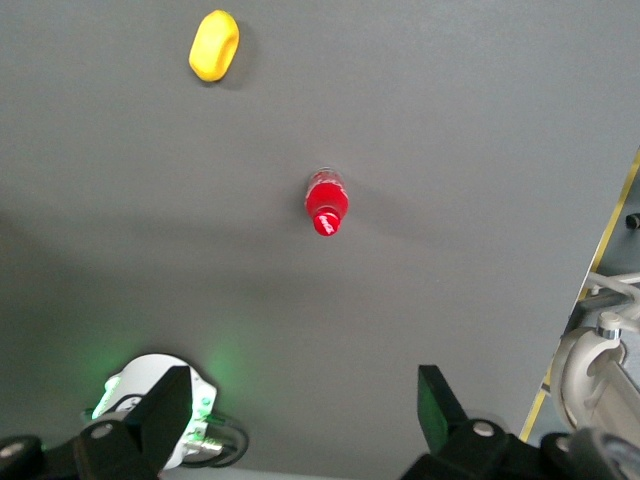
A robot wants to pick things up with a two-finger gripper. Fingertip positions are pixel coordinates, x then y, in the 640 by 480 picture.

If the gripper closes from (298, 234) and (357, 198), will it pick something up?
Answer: Yes

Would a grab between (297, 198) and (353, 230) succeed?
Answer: Yes

